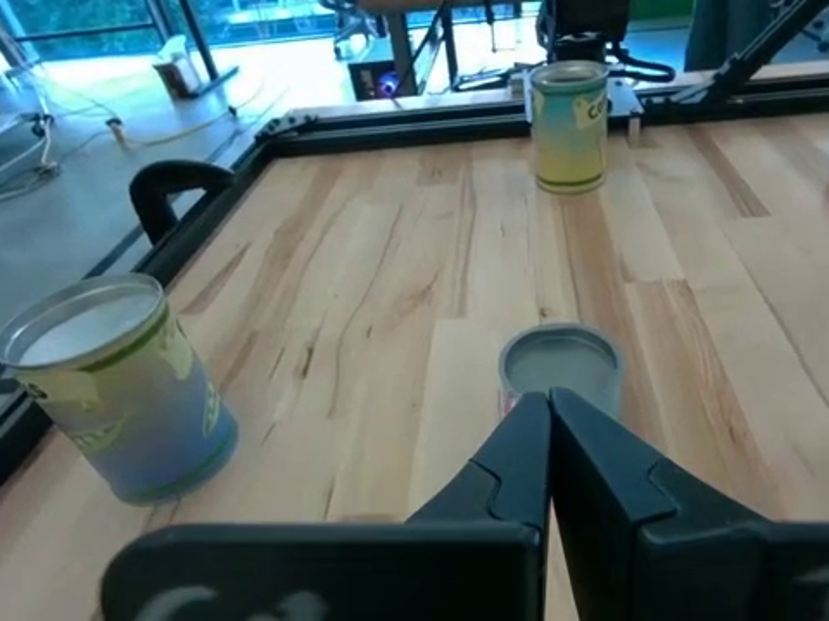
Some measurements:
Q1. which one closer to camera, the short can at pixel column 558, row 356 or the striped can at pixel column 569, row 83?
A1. the short can

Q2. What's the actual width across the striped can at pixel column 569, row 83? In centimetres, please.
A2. Approximately 6.5 cm.

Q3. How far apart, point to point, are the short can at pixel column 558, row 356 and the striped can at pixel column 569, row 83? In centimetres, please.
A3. Around 26.4 cm, point to point.

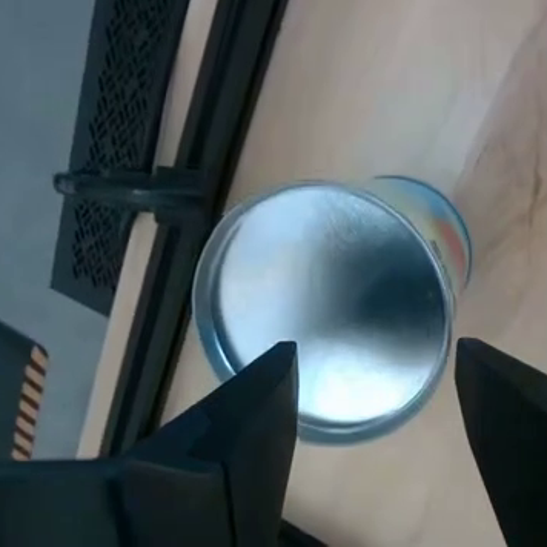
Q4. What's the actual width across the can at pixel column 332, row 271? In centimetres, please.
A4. Approximately 6.8 cm.

